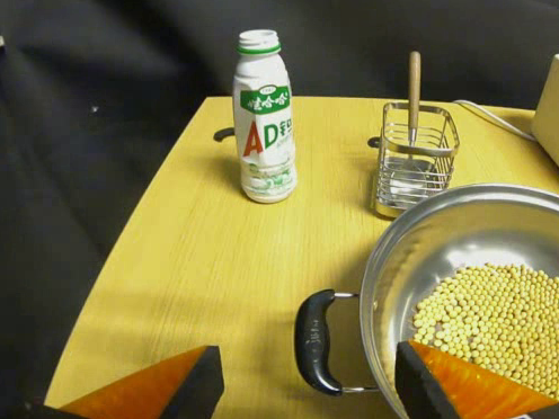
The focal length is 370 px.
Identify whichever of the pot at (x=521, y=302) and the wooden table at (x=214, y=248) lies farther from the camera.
the wooden table
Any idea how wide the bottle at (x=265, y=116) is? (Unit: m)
about 0.055 m
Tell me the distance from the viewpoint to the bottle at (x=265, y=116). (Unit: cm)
about 32.6 cm
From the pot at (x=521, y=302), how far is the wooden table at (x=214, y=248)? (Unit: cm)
about 29.0 cm
